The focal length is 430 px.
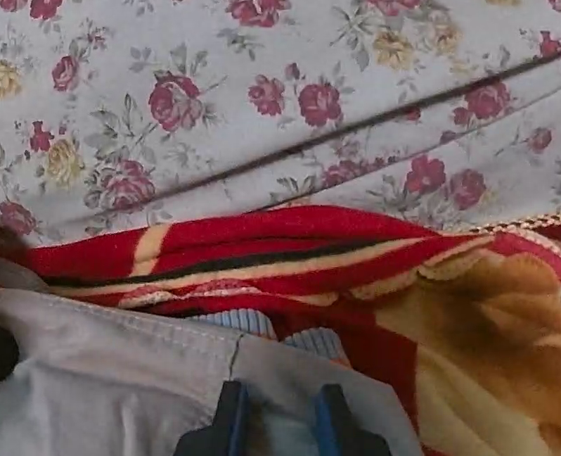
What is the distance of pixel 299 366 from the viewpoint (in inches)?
4.98

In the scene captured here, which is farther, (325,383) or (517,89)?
(517,89)

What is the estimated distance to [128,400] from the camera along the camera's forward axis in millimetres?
120

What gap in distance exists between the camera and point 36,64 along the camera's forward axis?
0.19 m

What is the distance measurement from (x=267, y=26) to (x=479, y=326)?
0.16 m

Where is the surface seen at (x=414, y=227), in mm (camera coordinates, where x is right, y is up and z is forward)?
(58, 1, 181)

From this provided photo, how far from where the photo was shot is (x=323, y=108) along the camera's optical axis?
19.2 cm

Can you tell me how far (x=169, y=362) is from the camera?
129 mm

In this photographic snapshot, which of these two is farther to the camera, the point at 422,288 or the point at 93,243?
the point at 93,243

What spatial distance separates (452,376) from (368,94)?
0.13m

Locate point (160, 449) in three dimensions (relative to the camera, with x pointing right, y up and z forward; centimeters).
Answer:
(-3.4, -6.1, 10.6)

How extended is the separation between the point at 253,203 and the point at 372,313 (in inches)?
3.10

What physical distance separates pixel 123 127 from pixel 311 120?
9.0cm

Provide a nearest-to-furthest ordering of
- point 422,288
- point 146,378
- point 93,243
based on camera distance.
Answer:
point 146,378, point 422,288, point 93,243

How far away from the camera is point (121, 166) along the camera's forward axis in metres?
0.20

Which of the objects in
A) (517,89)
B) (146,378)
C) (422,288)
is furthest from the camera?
(517,89)

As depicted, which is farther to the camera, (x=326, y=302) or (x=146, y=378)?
(x=326, y=302)

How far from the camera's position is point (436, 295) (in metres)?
0.16

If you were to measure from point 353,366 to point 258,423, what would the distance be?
0.05 m

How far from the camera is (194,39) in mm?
188

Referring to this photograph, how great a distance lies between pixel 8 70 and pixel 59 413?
7.18 inches

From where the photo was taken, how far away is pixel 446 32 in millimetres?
182

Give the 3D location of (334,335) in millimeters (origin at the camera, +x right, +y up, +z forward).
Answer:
(19, -37, 146)
